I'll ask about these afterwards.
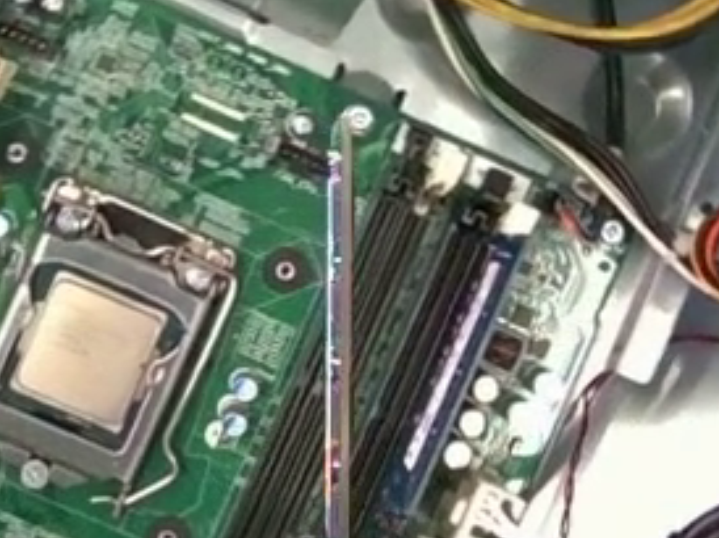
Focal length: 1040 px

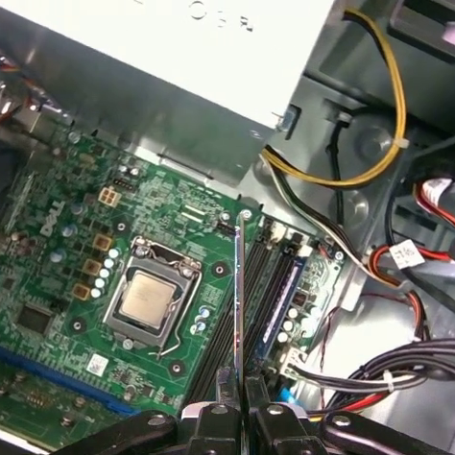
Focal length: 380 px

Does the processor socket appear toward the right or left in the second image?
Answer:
left
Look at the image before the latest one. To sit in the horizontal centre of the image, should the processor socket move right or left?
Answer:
right
